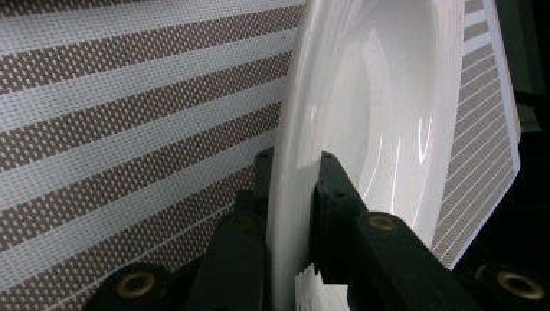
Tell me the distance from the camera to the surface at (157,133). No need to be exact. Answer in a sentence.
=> The camera is 0.12m from the surface at (157,133).
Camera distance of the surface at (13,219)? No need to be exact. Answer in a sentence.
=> The depth is 0.09m.
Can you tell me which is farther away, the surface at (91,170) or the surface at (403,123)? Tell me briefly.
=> Farther: the surface at (403,123)
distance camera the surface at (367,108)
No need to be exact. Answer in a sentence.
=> I'd estimate 0.17m.
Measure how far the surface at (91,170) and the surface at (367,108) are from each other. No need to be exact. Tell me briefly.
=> About 0.14m apart.
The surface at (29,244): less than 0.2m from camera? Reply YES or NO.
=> YES.
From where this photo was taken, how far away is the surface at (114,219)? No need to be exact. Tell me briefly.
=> About 0.11m.
